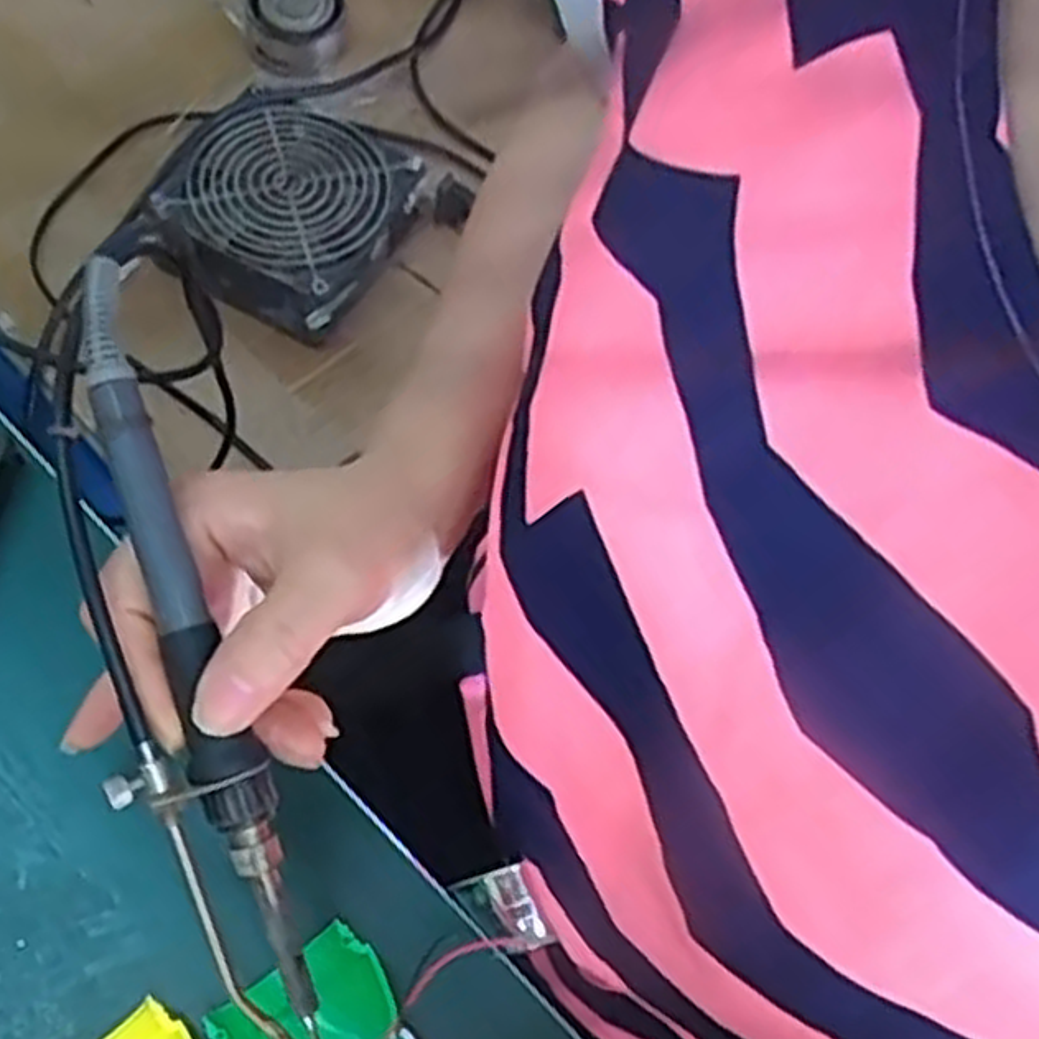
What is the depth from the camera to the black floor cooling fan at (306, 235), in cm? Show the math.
Edge pixels: (356, 123), (222, 302)
True span parallel to the image plane ≈ 12.9 cm
Apparent span = √((356 − 222)² + (302 − 123)²) = 224 px
Focal length ≈ 1160 px
Distance from the camera = focal length × true span / apparent span = 1160 × 12.9 / 224 = 66.8 cm
